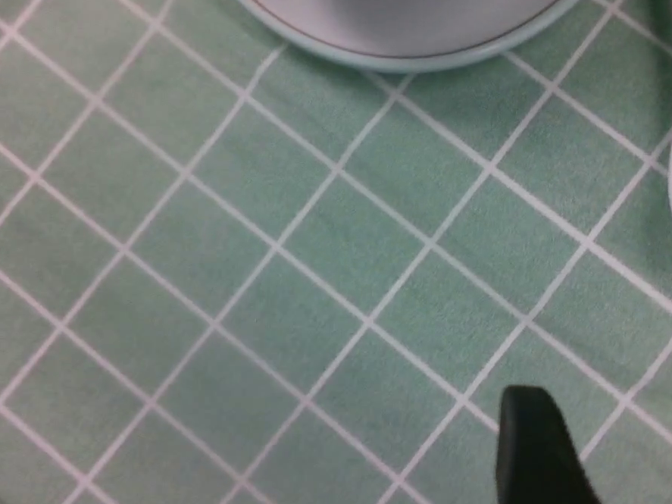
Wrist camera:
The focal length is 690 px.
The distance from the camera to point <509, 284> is 26.7 centimetres.
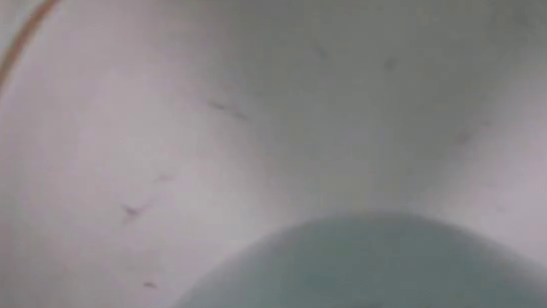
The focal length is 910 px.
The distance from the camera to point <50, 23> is 17.2 centimetres.
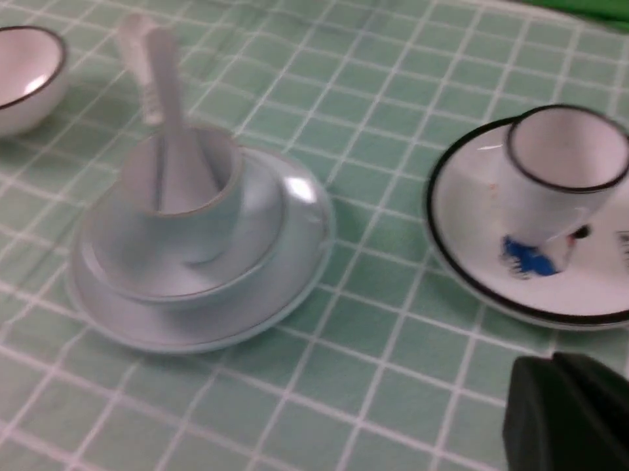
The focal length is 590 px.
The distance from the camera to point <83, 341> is 38.7 centimetres.
